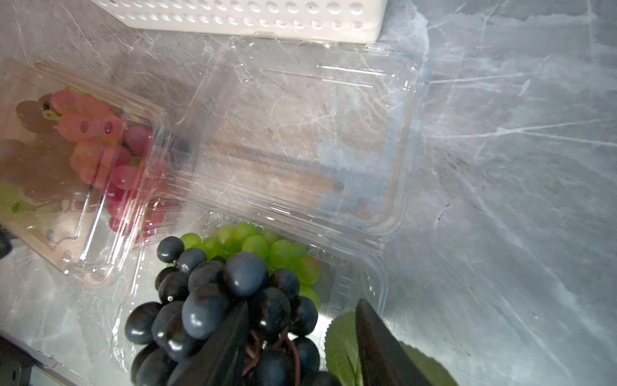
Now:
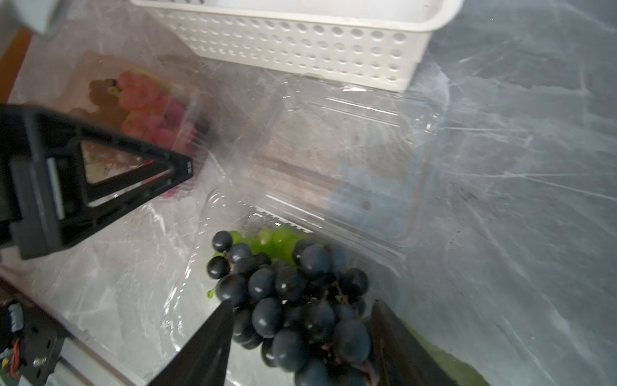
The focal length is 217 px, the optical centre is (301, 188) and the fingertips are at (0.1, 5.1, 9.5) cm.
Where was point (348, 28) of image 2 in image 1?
out of view
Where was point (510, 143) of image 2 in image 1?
[504, 92]
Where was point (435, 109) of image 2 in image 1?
[413, 60]
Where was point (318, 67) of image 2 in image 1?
[268, 22]
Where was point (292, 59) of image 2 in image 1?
[235, 15]
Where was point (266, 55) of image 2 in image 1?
[204, 14]
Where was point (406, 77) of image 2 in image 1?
[374, 21]
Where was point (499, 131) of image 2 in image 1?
[489, 78]
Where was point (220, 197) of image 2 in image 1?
[175, 195]
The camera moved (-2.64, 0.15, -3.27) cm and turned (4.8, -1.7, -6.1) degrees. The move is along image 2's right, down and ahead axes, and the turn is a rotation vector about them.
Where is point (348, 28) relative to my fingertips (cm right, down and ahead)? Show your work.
In image 1: out of view, so can't triangulate
Depth ≈ 15.6 cm
Right of the camera ≈ 3.4 cm
Down from the camera ≈ -10.8 cm
Offset = (right, down, depth) - fingertips = (3.4, -10.8, 15.6) - (0.1, 5.1, 9.5) = (3.3, -15.9, 6.1) cm
Between the fingers? no
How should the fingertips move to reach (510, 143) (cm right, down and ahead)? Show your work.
In image 1: (504, 92)
Lens distortion: small, but non-square pixels can throw off triangulation
Depth ≈ 18.4 cm
Right of the camera ≈ 17.8 cm
Down from the camera ≈ -3.6 cm
Offset = (right, down, depth) - fingertips = (17.8, -3.6, 18.4) - (0.1, 5.1, 9.5) = (17.7, -8.7, 8.9) cm
Between the fingers? no
